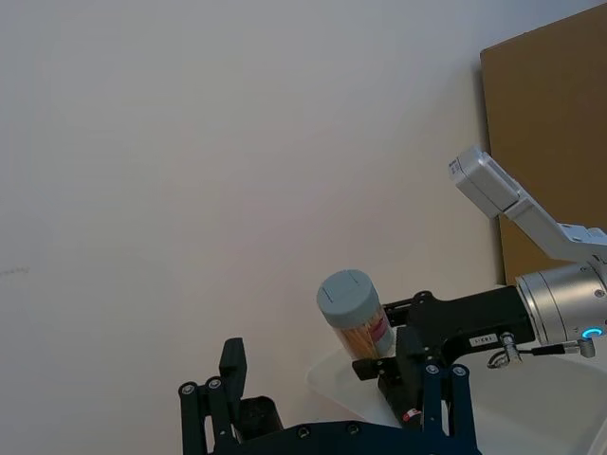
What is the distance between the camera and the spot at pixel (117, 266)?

15.9 inches

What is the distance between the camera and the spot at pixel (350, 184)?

23.8 inches

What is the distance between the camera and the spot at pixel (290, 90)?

20.9 inches

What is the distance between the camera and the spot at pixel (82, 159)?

15.1 inches

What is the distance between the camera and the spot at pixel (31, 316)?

14.2 inches

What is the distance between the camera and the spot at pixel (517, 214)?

10.3 inches

